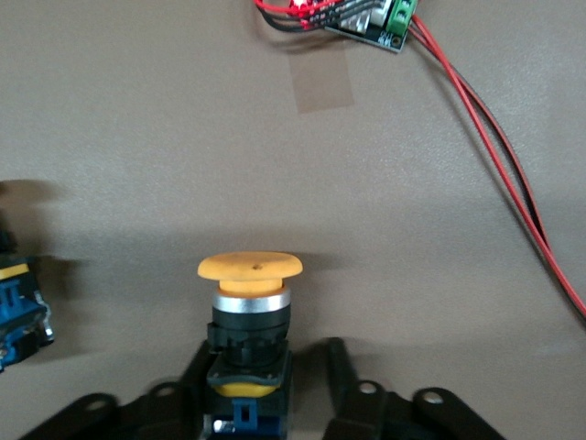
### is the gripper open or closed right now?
it looks open

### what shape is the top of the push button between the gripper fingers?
round, like a mushroom cap

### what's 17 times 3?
51

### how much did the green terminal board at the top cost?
can't tell from a photo

### Compare the depth of the table near column 137, row 137 and the spot near column 249, row 315. Which is farther?
table

